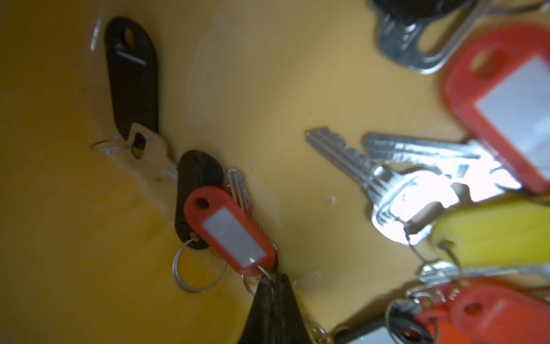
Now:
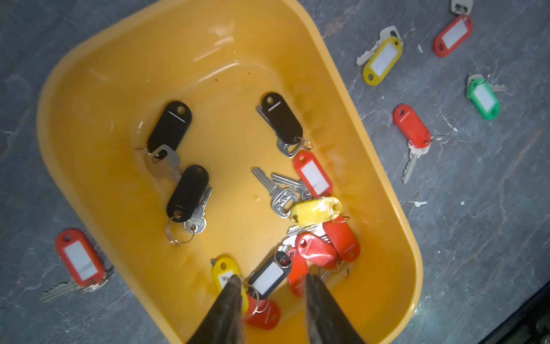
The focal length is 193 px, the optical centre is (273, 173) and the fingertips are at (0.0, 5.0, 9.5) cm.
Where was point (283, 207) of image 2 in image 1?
[405, 219]
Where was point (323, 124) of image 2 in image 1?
out of view
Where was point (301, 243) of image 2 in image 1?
[464, 305]
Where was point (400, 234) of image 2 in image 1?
out of view
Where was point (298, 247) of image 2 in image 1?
[454, 309]
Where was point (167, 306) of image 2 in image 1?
out of view
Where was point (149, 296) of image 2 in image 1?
out of view
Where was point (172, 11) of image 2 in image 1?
out of view
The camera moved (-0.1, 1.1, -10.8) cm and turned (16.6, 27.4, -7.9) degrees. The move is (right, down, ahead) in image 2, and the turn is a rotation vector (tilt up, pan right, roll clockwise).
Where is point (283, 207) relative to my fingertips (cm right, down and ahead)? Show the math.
In image 1: (405, 219)
Lens distortion: small
With the camera's turn undone = (405, 219) rotated by (-16.6, -27.4, 7.9) degrees = (294, 282)
Disparity in y = 282 − 207 = 75 px
Pixels from centre = 282 − 173 = 109 px
Depth = (focal length × move down − pixels from centre × move ahead) ÷ disparity = (193 × 1.1 − 109 × (-10.8)) ÷ 75 = (212.3 − (-1177.2)) ÷ 75 = 1389.5 ÷ 75 = 18.5 cm
Right of the camera ≈ 1.0 cm
Down from the camera ≈ 3.0 cm
Offset = (right, down, depth) − fingertips = (1.0, 3.0, 18.5) − (0.0, 5.0, 9.5) = (1.0, -2.0, 9.0) cm
If I closed now, would that point be between the fingertips? no
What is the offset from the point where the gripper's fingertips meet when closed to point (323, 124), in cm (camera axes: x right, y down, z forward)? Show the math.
In image 1: out of view, so can't triangulate
Depth ≈ 15.9 cm
Right of the camera ≈ 4.2 cm
Down from the camera ≈ -3.8 cm
Offset = (right, down, depth) − fingertips = (4.2, -3.8, 15.9) − (0.0, 5.0, 9.5) = (4.2, -8.8, 6.4) cm
If I closed now, would that point be between the fingertips? no
